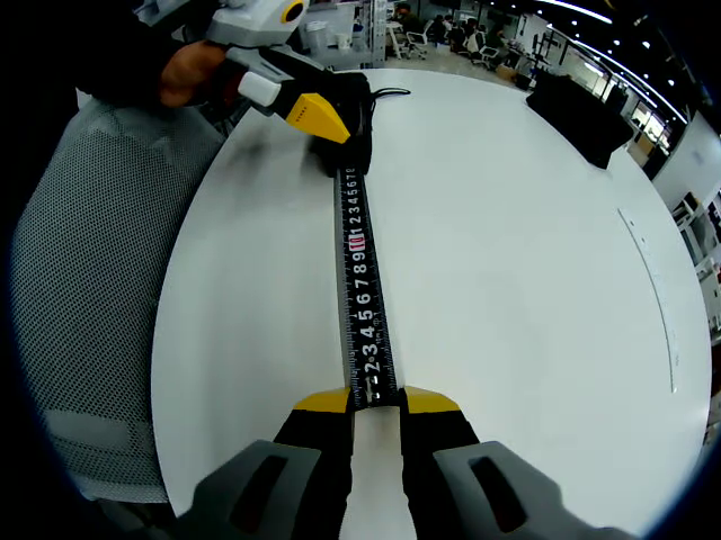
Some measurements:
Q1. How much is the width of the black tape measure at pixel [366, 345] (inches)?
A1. 0.9

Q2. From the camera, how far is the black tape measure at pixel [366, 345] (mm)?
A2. 121

